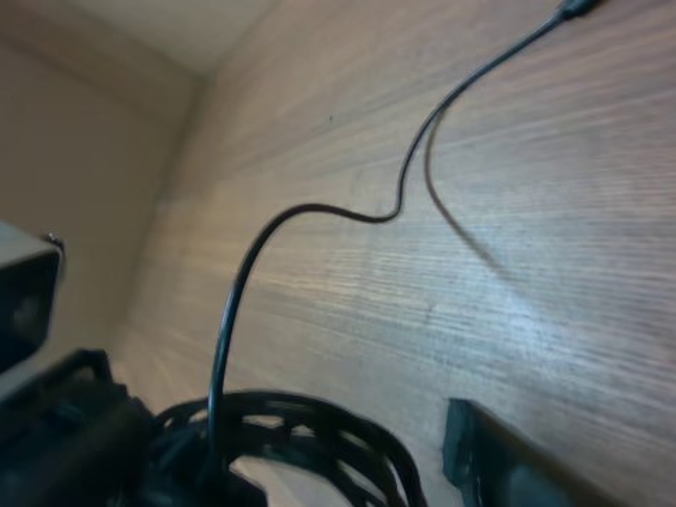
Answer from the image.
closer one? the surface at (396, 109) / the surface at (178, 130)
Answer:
the surface at (396, 109)
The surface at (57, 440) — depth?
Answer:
138 mm
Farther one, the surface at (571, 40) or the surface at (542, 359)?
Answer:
the surface at (571, 40)
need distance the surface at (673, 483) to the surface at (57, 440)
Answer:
194 mm
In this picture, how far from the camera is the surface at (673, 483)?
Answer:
150 mm
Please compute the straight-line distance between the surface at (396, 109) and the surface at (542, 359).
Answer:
201 mm
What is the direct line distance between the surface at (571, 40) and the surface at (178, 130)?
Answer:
762 mm
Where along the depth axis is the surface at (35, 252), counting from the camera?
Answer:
134 mm
